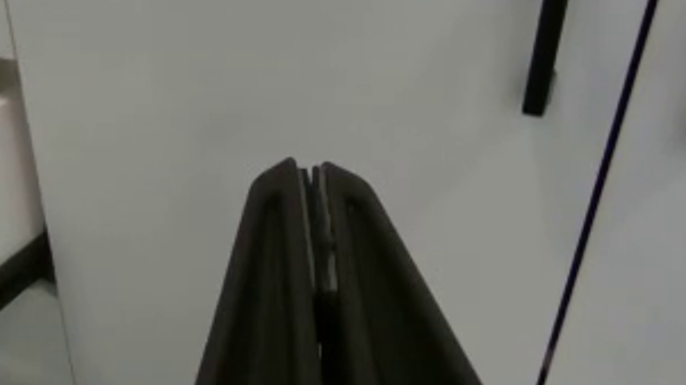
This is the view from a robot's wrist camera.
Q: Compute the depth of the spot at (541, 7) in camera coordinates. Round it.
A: 38 centimetres.
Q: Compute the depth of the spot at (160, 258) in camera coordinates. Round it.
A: 58 centimetres.
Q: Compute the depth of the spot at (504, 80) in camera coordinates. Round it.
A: 43 centimetres.
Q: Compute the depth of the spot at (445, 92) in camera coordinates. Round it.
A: 45 centimetres.
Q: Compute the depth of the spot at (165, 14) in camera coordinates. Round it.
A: 47 centimetres.
